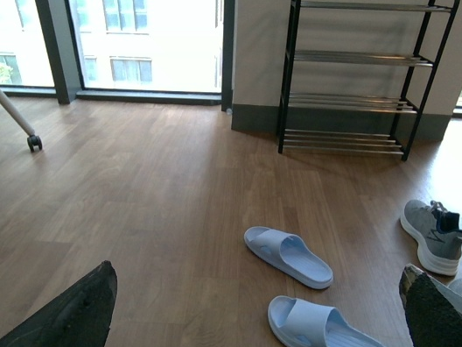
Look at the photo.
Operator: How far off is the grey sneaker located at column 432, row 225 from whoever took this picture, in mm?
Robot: About 790 mm.
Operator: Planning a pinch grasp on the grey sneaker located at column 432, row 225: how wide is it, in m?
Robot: About 0.134 m.
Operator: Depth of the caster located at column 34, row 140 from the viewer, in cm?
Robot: About 134.6 cm.
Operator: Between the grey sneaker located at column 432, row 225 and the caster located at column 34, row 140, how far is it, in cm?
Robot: About 136.3 cm.
